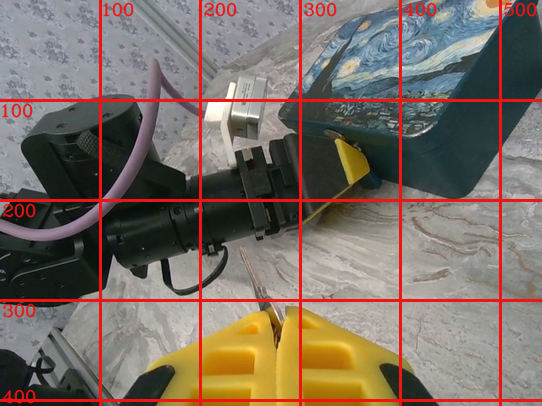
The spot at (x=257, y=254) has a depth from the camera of 35 centimeters.
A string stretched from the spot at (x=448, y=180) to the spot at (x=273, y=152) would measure 12 centimeters.
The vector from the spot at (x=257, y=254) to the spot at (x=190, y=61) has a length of 73 centimeters.
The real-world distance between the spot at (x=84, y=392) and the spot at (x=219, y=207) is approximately 37 centimeters.
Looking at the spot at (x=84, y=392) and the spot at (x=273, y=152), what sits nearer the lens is the spot at (x=273, y=152).
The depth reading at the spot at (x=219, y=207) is 24 centimeters.
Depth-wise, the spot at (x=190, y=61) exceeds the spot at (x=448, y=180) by 67 centimeters.
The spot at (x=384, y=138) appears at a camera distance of 21 centimeters.
